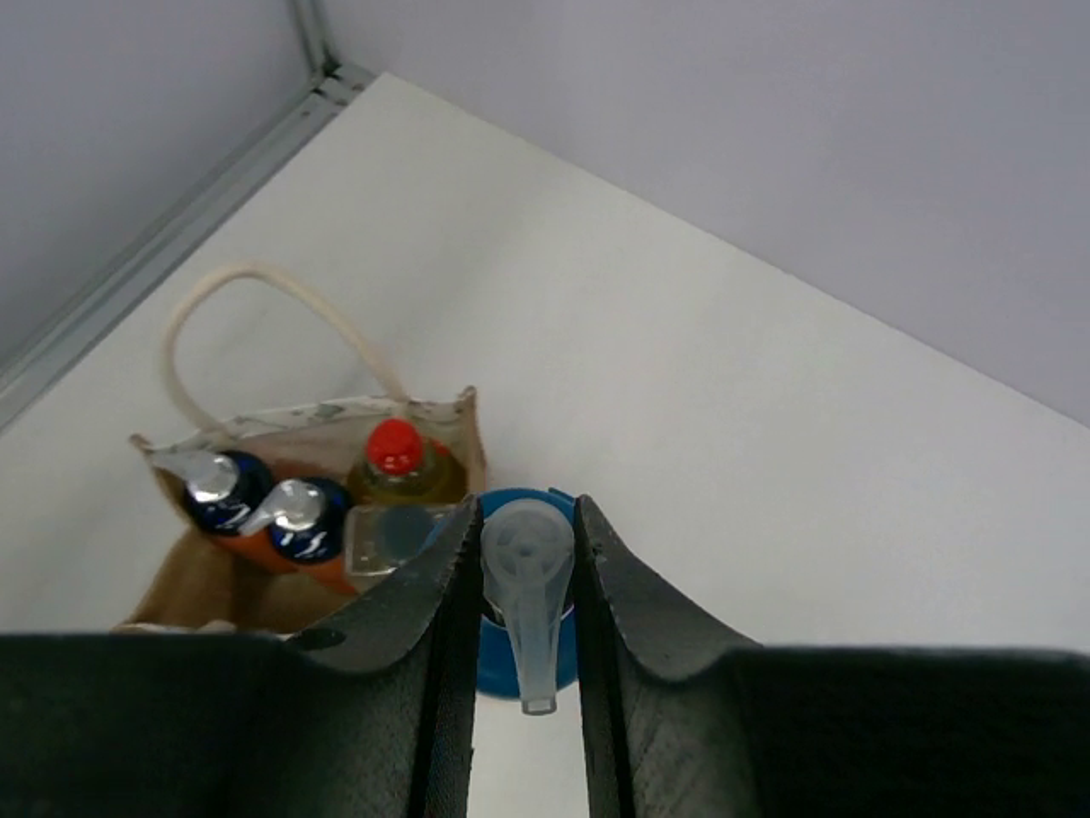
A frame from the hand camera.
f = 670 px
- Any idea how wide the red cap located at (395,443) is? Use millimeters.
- about 30 mm
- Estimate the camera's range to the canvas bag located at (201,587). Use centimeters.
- about 42.2 cm
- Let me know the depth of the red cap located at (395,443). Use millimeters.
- about 362 mm
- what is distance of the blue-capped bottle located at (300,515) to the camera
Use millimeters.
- about 381 mm
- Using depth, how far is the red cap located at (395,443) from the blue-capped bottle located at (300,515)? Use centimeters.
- about 7.5 cm
